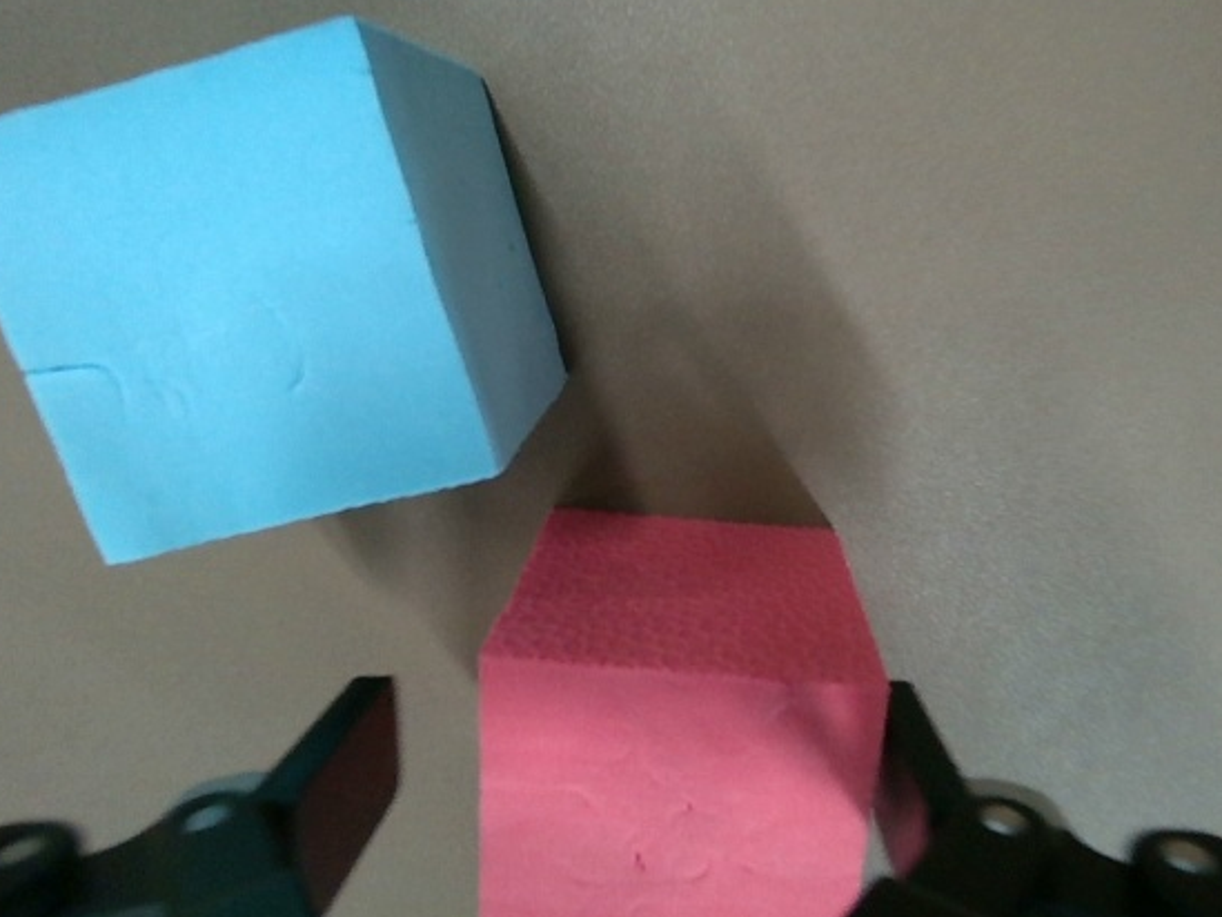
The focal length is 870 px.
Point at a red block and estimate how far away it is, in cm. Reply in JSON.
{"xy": [686, 682], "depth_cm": 12.4}
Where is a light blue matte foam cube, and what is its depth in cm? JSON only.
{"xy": [250, 259], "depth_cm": 11.0}
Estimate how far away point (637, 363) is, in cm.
17.2
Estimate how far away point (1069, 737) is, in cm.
19.1
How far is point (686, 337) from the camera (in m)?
0.170
